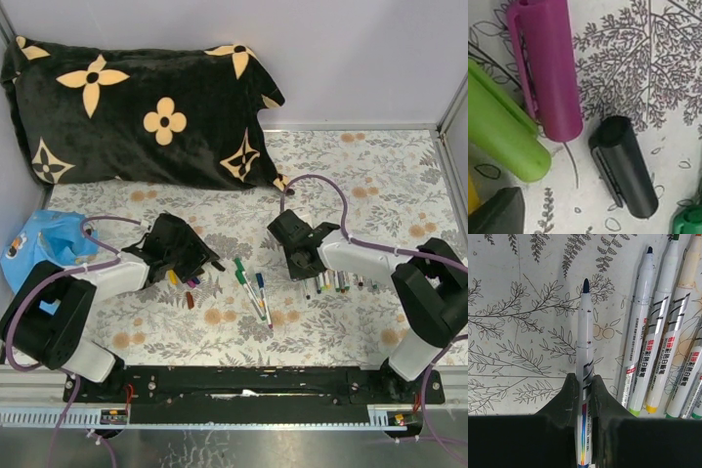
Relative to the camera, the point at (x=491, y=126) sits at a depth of 124 mm.
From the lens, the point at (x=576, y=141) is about 157 mm away.
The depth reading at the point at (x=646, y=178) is 168 mm.
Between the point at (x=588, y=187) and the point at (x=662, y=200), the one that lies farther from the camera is the point at (x=662, y=200).
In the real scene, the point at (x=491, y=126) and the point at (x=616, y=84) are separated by 47 mm, point to point.
